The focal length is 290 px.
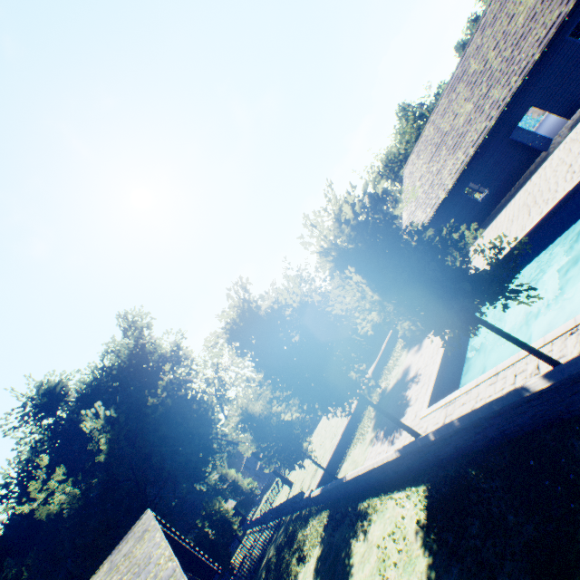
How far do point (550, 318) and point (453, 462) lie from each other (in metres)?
8.22

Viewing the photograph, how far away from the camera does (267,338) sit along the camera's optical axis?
11.1 m

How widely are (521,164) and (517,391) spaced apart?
787 inches

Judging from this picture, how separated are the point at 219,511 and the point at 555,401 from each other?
46.3m

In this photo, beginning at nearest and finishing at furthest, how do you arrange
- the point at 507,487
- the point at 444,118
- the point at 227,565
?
the point at 507,487
the point at 444,118
the point at 227,565

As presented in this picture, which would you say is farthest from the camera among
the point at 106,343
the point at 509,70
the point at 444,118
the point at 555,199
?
the point at 106,343

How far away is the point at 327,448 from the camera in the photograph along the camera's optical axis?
88.4ft

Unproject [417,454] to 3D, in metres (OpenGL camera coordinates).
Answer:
(3.85, -4.98, -8.77)

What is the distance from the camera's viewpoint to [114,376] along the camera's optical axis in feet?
147

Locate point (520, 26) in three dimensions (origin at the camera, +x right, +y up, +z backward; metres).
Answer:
(13.58, 15.50, -17.08)

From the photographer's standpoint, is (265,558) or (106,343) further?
(106,343)

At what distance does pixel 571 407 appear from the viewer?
17.1 feet

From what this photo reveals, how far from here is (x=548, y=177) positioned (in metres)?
14.4

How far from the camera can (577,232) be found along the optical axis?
11.8 metres

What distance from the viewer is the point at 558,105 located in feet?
55.0

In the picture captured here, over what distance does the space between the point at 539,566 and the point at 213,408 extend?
33510mm

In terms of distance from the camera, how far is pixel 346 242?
6.82 meters

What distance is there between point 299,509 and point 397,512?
52.5 ft

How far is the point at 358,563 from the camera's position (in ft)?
30.8

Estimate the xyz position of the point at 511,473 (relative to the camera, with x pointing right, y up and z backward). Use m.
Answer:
(4.48, -3.71, -5.87)

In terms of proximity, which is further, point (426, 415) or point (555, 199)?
point (555, 199)

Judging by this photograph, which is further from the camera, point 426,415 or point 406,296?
point 426,415

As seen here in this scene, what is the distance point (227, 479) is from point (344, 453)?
6048 cm
